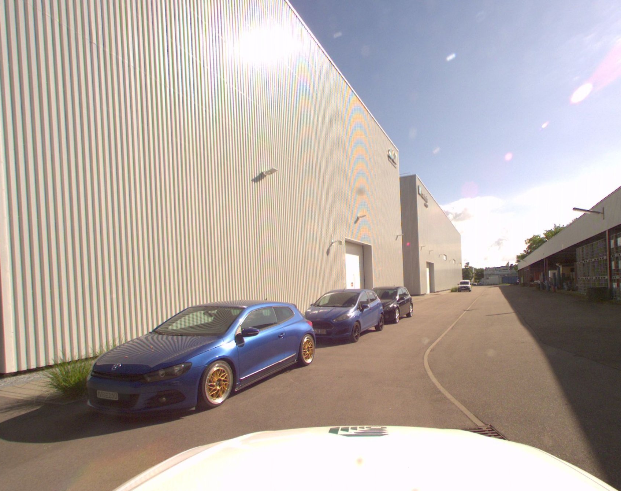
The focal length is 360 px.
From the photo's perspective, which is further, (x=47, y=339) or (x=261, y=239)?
(x=261, y=239)

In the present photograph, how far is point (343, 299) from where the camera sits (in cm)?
1184

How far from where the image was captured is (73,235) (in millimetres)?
8387

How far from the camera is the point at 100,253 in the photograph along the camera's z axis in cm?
884

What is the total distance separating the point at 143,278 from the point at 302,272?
8.16 m

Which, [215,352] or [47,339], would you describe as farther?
[47,339]

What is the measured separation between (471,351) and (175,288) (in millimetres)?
8045

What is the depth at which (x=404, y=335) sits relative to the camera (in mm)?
10528

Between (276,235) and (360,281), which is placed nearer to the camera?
(276,235)

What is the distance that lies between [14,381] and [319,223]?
13.7m

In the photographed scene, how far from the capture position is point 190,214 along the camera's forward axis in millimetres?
11379

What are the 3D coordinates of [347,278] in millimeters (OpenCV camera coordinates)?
(2513, 2164, 23192)

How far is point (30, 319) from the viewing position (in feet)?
24.5

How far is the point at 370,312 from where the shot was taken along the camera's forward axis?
36.0 feet

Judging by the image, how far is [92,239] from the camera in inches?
344

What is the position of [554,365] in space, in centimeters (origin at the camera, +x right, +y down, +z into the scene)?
(414, 197, 536)

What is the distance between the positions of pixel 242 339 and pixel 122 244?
17.7 feet

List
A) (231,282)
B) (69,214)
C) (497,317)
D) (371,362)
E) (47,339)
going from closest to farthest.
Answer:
(371,362) < (47,339) < (69,214) < (231,282) < (497,317)

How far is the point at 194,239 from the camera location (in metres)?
11.3

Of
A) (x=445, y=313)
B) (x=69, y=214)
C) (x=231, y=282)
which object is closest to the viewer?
(x=69, y=214)

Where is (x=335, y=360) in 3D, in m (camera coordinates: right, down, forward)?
(0.56, 2.43, 7.42)

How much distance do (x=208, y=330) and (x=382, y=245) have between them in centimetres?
2404

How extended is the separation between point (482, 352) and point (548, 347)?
1.31m
